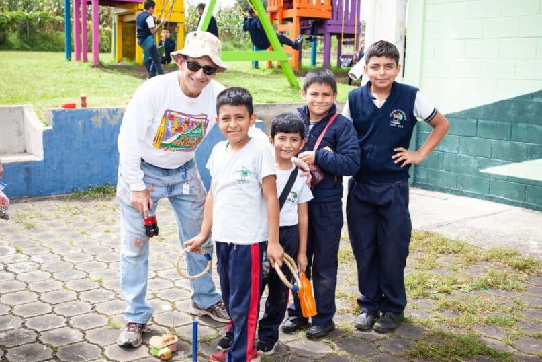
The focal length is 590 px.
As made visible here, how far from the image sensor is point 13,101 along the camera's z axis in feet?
28.3

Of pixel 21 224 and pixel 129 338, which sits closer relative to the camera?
pixel 129 338

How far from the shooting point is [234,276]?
3.10 metres

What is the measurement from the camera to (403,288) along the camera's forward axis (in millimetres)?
3957

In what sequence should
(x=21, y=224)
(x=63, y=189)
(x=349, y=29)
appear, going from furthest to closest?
1. (x=349, y=29)
2. (x=63, y=189)
3. (x=21, y=224)

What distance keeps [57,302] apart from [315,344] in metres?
1.92

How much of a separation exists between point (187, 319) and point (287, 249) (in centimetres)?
105

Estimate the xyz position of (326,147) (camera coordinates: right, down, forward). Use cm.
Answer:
(34, -21, 362)

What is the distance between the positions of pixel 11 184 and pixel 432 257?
4.88m

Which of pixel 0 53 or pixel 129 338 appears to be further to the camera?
pixel 0 53

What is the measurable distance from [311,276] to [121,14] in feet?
37.8

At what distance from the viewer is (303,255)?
3.53 metres

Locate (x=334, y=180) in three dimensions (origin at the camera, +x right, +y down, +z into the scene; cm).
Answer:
(39, 0, 367)

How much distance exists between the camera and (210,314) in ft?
13.5

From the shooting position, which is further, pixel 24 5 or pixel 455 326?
pixel 24 5

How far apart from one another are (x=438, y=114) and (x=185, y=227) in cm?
182

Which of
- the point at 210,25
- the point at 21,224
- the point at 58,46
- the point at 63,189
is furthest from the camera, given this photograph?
the point at 58,46

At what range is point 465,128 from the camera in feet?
24.7

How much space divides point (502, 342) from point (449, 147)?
427 centimetres

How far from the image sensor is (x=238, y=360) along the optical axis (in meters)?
3.08

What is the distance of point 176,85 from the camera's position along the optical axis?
140 inches

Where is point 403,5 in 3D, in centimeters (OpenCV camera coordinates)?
(171, -225, 753)

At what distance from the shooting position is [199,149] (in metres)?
8.00
